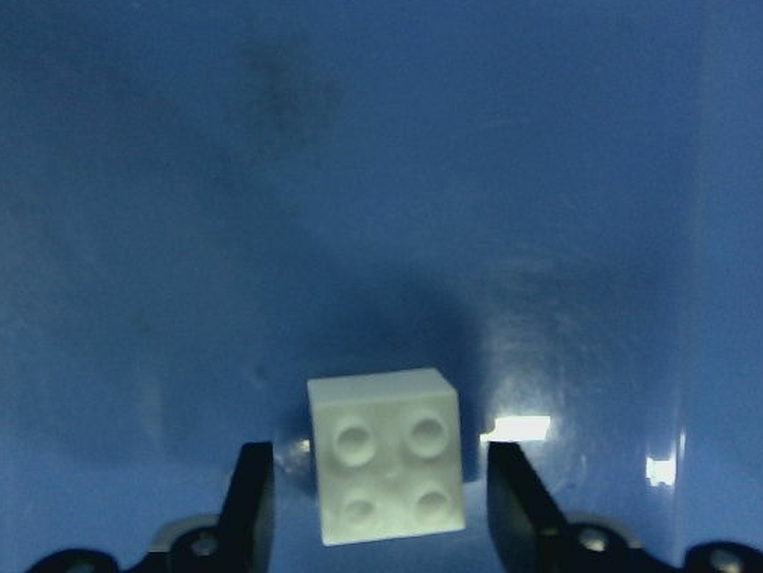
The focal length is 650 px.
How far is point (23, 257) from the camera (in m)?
0.154
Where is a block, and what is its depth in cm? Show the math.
Position in the image: (385, 429)
Opposite edges: (380, 374), (396, 537)
Size in the image = sqrt((396 - 380)**2 + (537 - 374)**2) = 164 px
True size ~ 3.7 cm
Depth = focal length * true size / size in the image = 650 * 3.7 / 164 = 14.7 cm
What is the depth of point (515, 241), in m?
0.165
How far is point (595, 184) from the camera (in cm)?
16.6
